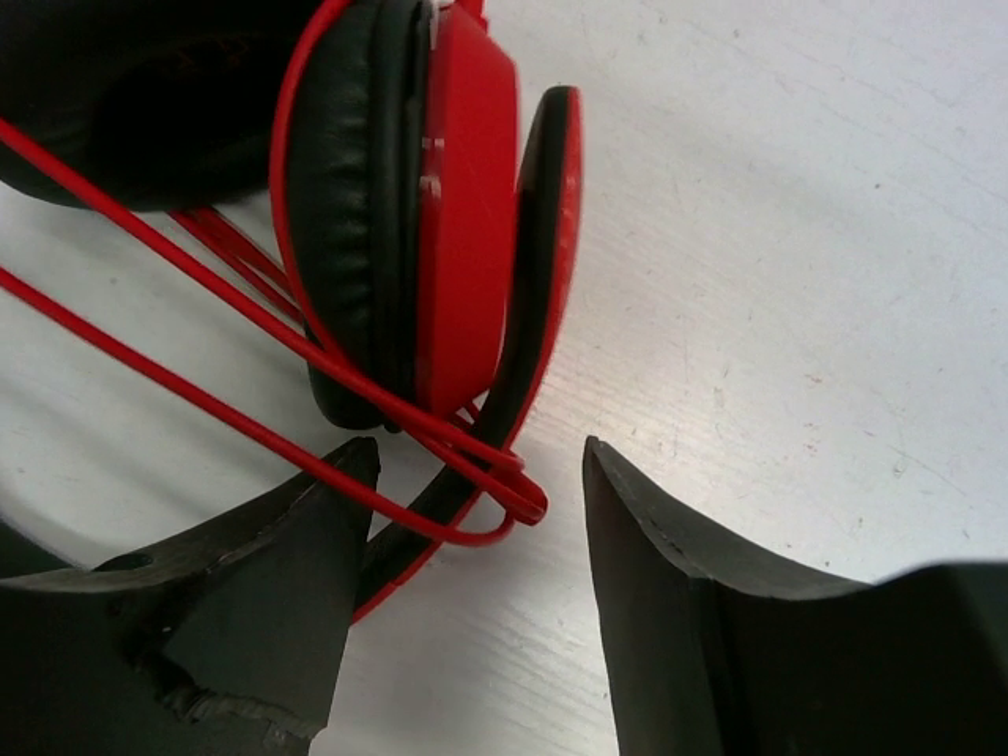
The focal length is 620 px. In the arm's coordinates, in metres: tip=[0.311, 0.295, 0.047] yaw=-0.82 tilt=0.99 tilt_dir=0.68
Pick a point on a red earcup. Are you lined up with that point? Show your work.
Red earcup: at (466, 189)
Spot straight below the gripper: (478, 456)
Gap right in the image ≈ -0.006 m
Gap up in the image ≈ 0.044 m
Image right, in the arm's axes = (cos(yaw), sin(yaw)) = (cos(-0.82), sin(-0.82)) = (0.682, -0.731)
Image up, in the arm's axes = (-sin(yaw), cos(yaw)) = (0.731, 0.682)
Move = gap right · image right + gap up · image up = -0.006 · (0.682, -0.731) + 0.044 · (0.731, 0.682) = (0.028, 0.034) m
New position = tip + move = (0.311, 0.295) + (0.028, 0.034) = (0.339, 0.329) m
Distance to move = √(0.028² + 0.034²) = 0.044 m
Lined up (within 0.02 m)? 0.044 ≥ 0.02, so no
